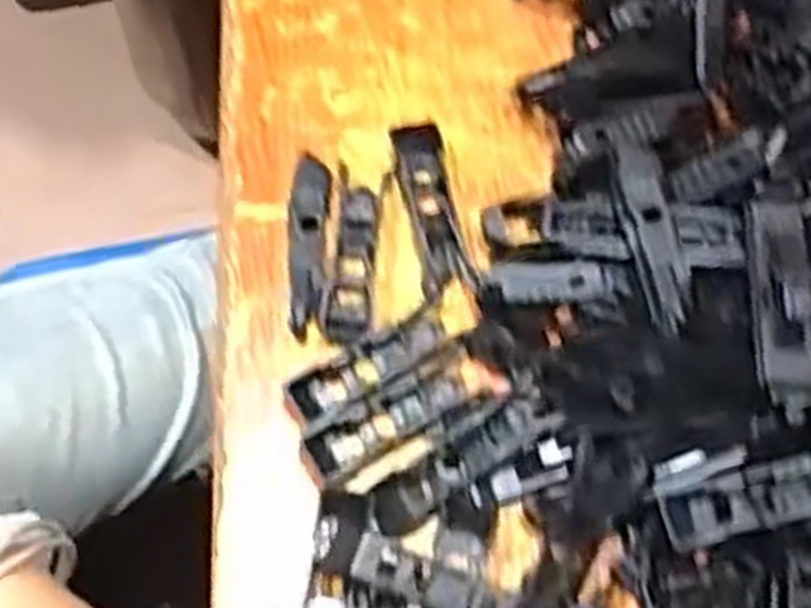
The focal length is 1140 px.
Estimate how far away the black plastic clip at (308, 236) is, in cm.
41.8
